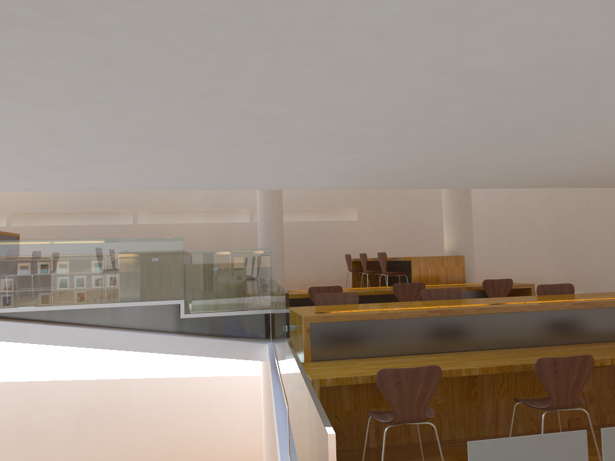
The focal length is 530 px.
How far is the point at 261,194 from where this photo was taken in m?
8.68

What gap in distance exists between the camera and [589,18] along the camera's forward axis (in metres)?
0.55

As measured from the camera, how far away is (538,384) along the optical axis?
392 centimetres

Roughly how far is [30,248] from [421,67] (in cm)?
638

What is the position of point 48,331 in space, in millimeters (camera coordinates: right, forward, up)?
(-2946, 6069, -1153)

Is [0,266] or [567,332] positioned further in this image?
[0,266]

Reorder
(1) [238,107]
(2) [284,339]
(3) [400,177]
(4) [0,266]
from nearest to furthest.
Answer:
(1) [238,107], (3) [400,177], (2) [284,339], (4) [0,266]

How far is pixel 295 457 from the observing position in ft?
9.97

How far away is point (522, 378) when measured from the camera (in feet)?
12.8

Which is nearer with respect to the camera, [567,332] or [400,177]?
[400,177]

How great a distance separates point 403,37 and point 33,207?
10.5m

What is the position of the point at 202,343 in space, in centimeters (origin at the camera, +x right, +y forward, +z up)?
(-128, 651, -138)

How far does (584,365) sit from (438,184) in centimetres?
206

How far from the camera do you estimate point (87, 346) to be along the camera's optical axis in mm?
6166

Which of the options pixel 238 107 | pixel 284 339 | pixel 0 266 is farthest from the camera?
pixel 0 266

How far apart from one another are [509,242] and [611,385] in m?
5.60

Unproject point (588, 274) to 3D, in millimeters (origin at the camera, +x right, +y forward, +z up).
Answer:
(3938, 7455, -609)

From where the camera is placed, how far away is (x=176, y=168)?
134cm

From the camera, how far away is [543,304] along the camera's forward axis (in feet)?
13.2

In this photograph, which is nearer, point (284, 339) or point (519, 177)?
point (519, 177)

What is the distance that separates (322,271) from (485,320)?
6.81 metres

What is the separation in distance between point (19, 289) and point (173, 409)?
190 inches

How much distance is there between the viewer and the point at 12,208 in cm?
970
